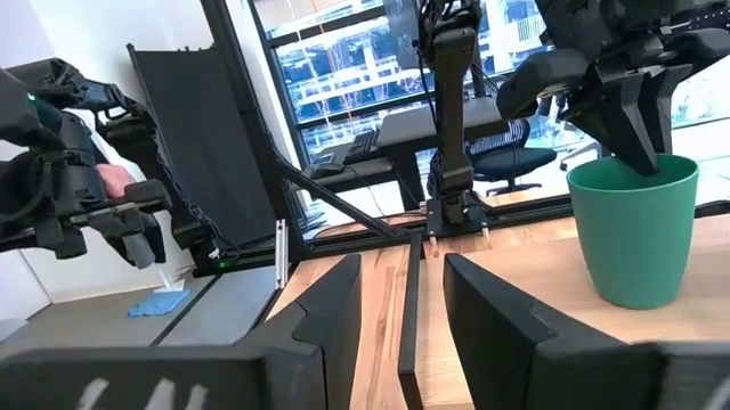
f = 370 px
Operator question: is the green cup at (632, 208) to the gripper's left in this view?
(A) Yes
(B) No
(B)
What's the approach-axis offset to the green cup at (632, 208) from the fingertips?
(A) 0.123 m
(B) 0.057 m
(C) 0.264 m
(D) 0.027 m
(A)
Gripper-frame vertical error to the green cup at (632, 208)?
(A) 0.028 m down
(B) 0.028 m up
(A)
